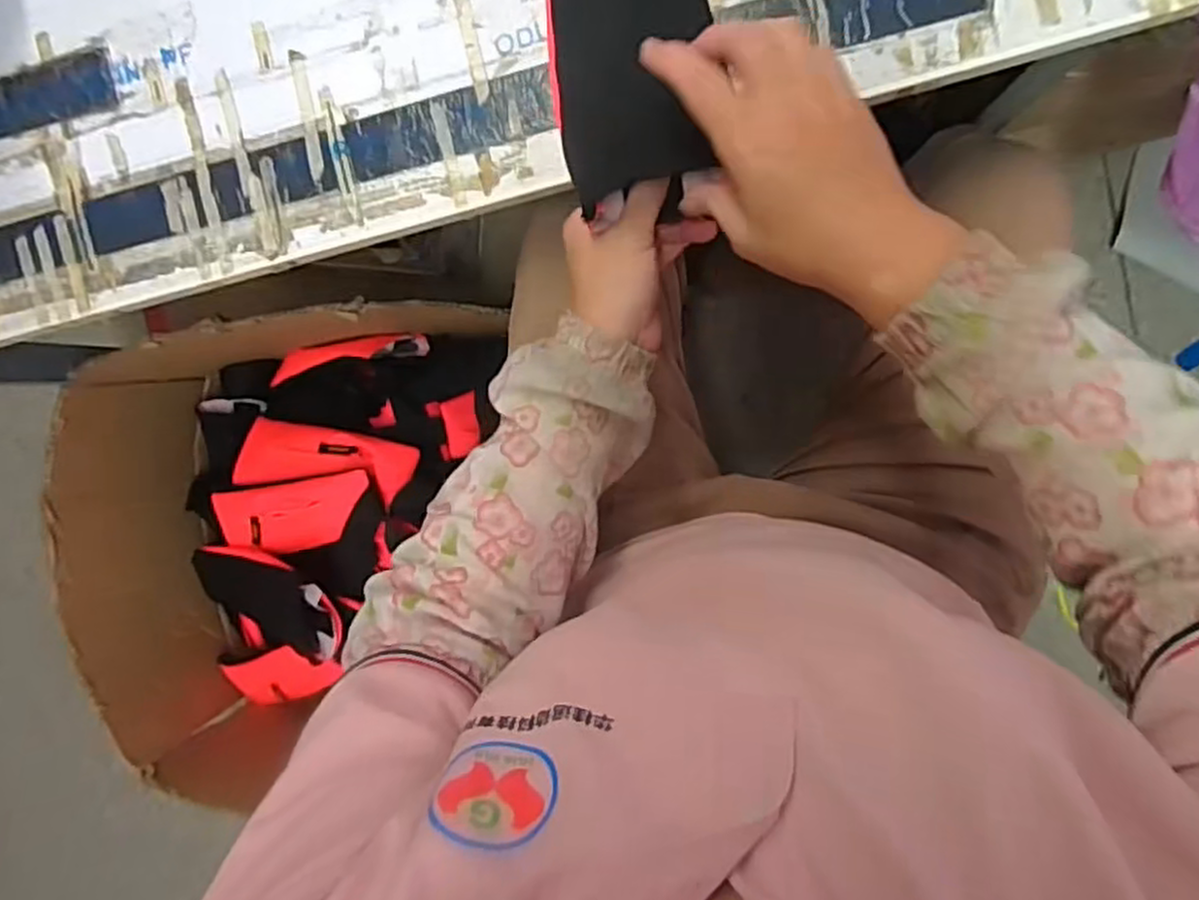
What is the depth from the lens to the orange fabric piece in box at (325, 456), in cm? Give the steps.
Opposite edges: (240, 450), (415, 470)
Physical size parallel to the image plane ≈ 21.8 cm
Size in the image = √((415 − 240)² + (470 − 450)²) = 176 px
Focal length ≈ 730 px
Depth = focal length × physical size ÷ size in the image = 730 × 21.8 ÷ 176 = 90.4 cm
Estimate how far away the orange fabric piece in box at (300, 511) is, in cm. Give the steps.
Opposite edges: (212, 510), (369, 485)
Physical size parallel to the image plane ≈ 19.3 cm
Size in the image = √((369 − 212)² + (510 − 485)²) = 159 px
Depth = focal length × physical size ÷ size in the image = 730 × 19.3 ÷ 159 = 88.6 cm
